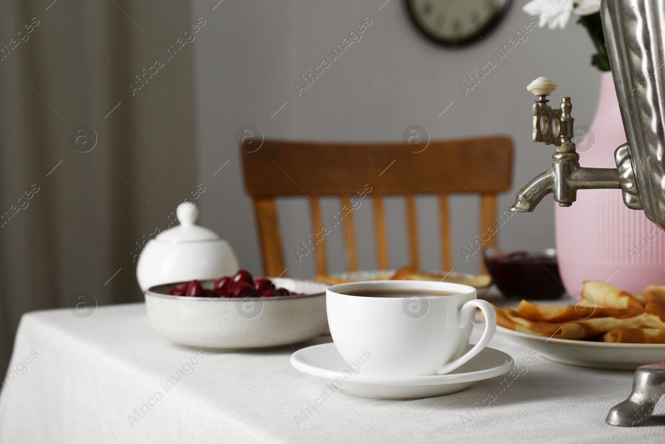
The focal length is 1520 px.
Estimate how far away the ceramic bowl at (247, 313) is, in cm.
147.4
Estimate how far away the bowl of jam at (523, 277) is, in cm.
172.6
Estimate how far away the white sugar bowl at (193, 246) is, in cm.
164.6
